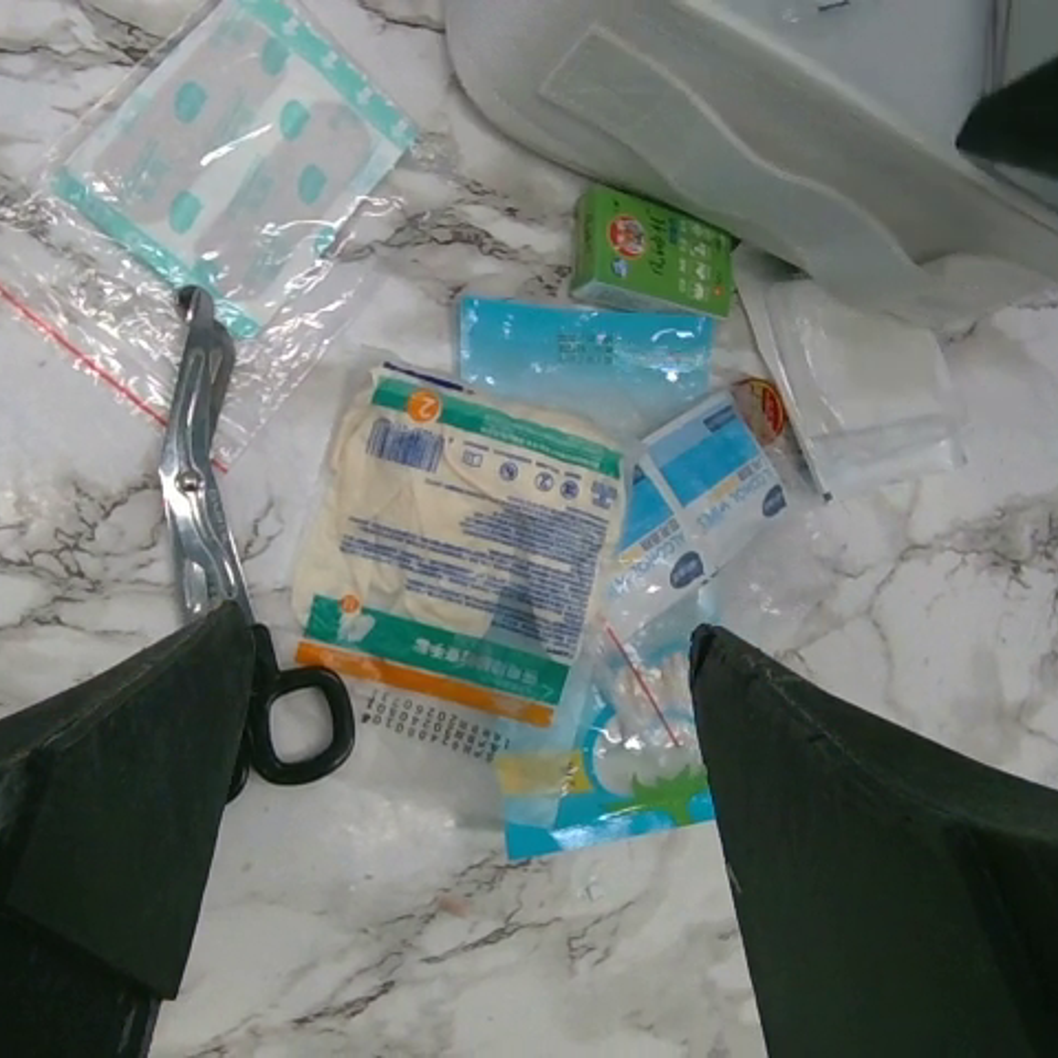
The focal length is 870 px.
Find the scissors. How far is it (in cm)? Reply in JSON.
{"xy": [206, 552], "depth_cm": 24.2}
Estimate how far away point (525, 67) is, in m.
0.26
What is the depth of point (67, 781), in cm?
8.9
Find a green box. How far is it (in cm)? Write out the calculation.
Location: (646, 258)
Edges: (650, 309), (658, 203)
Apparent span = √((658 − 650)² + (309 − 203)²) = 106 px
Physical span ≈ 3.6 cm
Depth = focal length × physical span ÷ apparent span = 870 × 3.6 ÷ 106 = 29.5 cm
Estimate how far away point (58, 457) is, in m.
0.23
